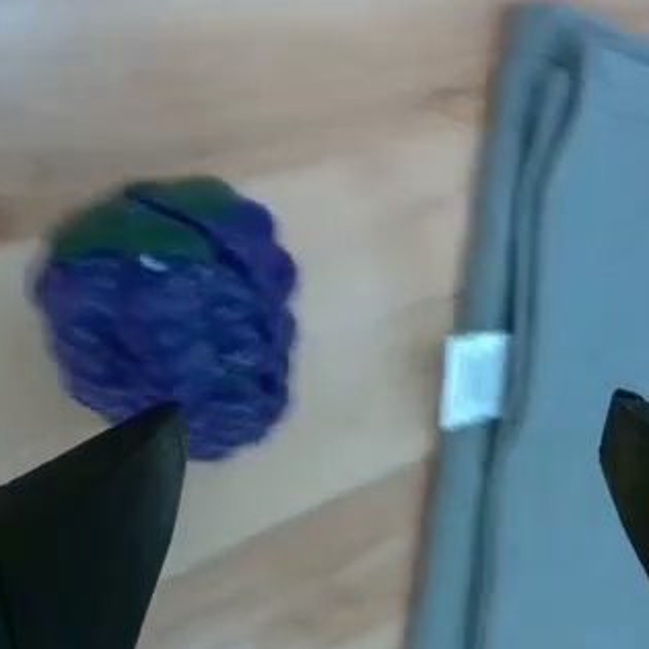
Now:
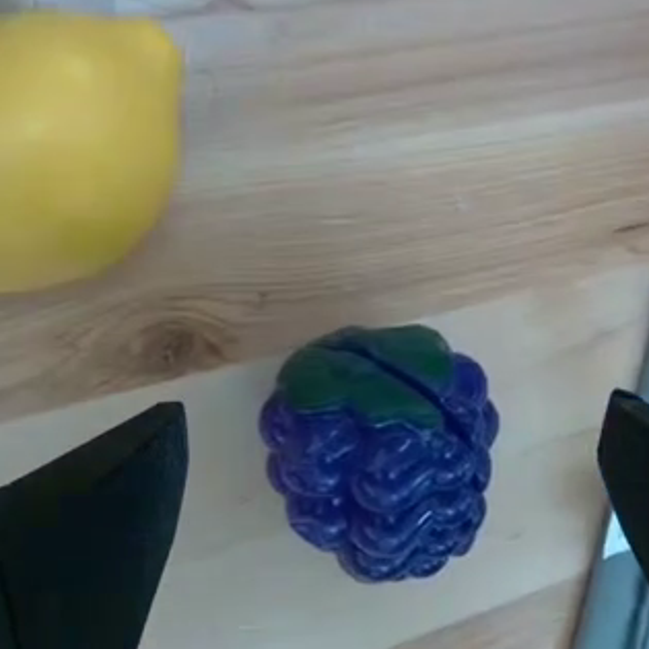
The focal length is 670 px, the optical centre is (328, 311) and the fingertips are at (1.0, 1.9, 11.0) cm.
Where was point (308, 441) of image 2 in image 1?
[77, 294]
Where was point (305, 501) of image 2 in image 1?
[82, 363]
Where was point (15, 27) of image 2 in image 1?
out of view
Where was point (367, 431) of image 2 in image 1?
[143, 278]
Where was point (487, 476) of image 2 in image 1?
[288, 332]
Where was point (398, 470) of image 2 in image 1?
[178, 318]
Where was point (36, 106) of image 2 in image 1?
out of view
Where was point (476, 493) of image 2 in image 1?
[272, 344]
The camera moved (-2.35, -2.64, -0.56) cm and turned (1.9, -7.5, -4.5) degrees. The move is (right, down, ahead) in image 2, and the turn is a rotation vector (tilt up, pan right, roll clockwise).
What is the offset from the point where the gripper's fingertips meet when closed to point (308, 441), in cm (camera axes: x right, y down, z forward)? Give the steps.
In image 1: (77, 294)
Lens distortion: small
Without the rotation = (77, 294) rotated by (-1.9, 7.5, 4.5) degrees = (174, 301)
Parallax in y = 301 - 441 = -140 px
Pixels from centre = 301 - 311 = -10 px
Depth = (focal length * move down - pixels from centre * move ahead) / parallax = (670 * (-2.64) - (-10) * (-0.56)) / (-140) = (-1768.8 - 5.6) / (-140) = -1774.4 / (-140) = 12.7 cm
Right of the camera = (x - centre x) * depth / focal length = (308 - 328) * 12.7 / 670 = -0.4 cm
Down from the camera = (y - centre y) * depth / focal length = (441 - 311) * 12.7 / 670 = 2.5 cm
Offset = (right, down, depth) - fingertips = (-0.4, 2.5, 12.7) - (1.0, 1.9, 11.0) = (-1.4, 0.6, 1.7) cm
Would closing now pinch that exact spot? maybe
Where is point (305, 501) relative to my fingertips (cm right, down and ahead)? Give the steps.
In image 1: (82, 363)
Lens distortion: small
Without the rotation = (82, 363) rotated by (-1.9, 7.5, 4.5) degrees = (173, 368)
Parallax in y = 368 - 501 = -133 px
Pixels from centre = 368 - 311 = 57 px
Depth = (focal length * move down - pixels from centre * move ahead) / parallax = (670 * (-2.64) - 57 * (-0.56)) / (-133) = (-1768.8 - (-31.92)) / (-133) = -1736.88 / (-133) = 13.1 cm
Right of the camera = (x - centre x) * depth / focal length = (305 - 328) * 13.1 / 670 = -0.4 cm
Down from the camera = (y - centre y) * depth / focal length = (501 - 311) * 13.1 / 670 = 3.7 cm
Offset = (right, down, depth) - fingertips = (-0.4, 3.7, 13.1) - (1.0, 1.9, 11.0) = (-1.4, 1.8, 2.1) cm
Would closing now pinch that exact spot? no
